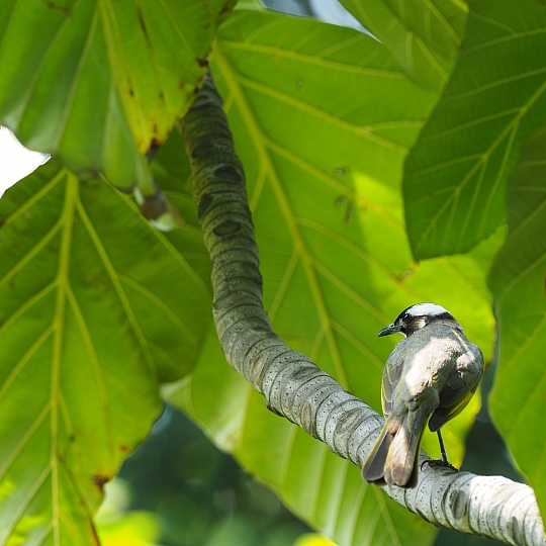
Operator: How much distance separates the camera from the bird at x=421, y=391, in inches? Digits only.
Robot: 34.1
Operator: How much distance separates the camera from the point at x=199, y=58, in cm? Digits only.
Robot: 90.4
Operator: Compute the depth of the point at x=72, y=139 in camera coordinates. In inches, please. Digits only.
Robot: 32.3
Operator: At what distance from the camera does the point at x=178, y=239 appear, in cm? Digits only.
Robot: 116.3
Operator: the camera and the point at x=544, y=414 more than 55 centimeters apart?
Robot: yes
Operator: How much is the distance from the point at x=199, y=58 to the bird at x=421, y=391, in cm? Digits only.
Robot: 31.9
